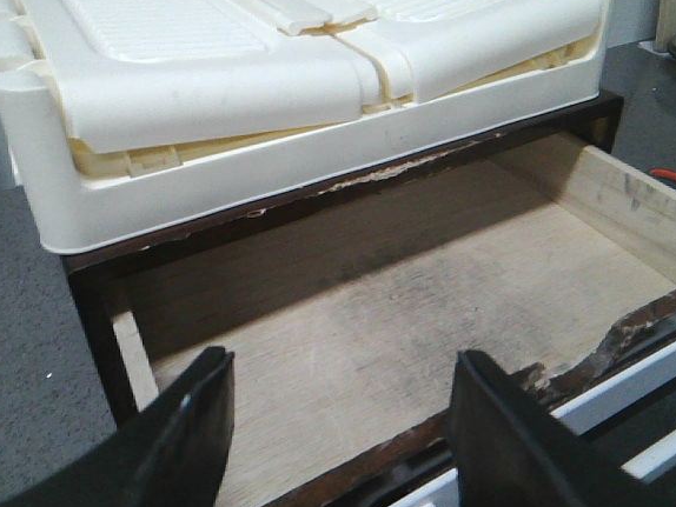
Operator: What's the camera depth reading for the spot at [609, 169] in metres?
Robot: 0.379 m
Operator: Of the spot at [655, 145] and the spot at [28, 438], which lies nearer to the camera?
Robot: The spot at [28, 438]
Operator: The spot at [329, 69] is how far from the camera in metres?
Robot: 0.272 m
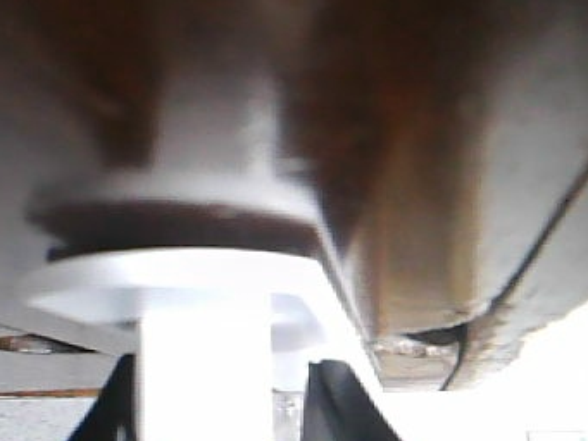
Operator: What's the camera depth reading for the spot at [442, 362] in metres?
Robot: 0.216 m
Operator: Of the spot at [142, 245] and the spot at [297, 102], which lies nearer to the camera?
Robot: The spot at [297, 102]
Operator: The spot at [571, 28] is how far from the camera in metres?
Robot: 0.053 m
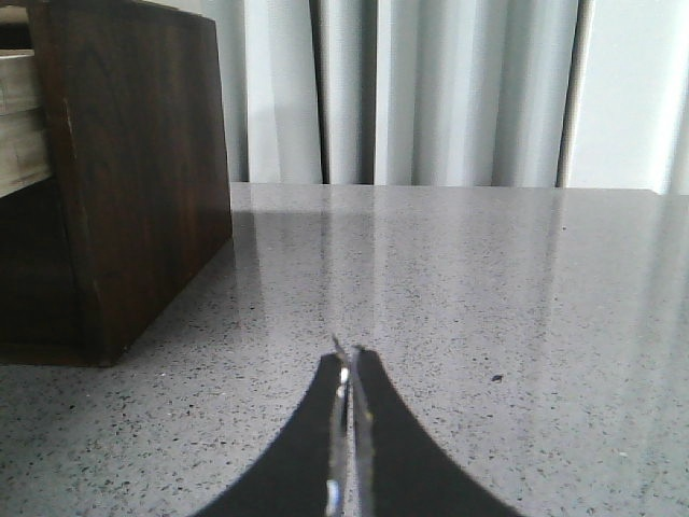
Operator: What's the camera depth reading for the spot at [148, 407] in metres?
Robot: 0.279 m
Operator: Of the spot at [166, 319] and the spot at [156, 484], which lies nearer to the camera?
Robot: The spot at [156, 484]
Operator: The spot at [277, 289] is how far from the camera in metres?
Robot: 0.418 m
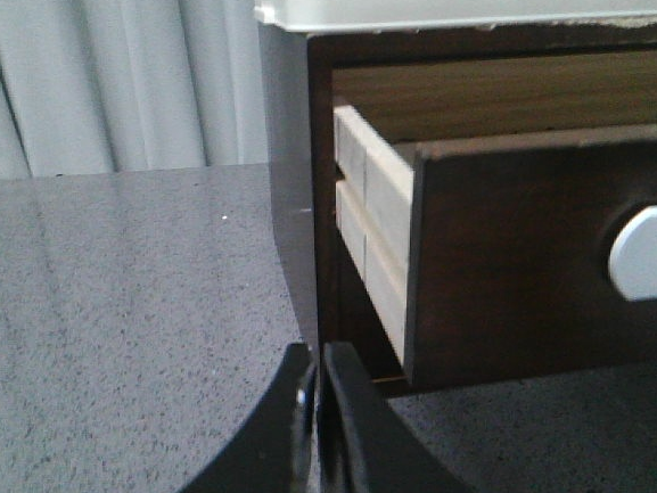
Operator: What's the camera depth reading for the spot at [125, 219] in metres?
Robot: 0.608 m
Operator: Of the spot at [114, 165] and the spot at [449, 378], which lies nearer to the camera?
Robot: The spot at [449, 378]
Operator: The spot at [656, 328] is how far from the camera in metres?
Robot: 0.179 m
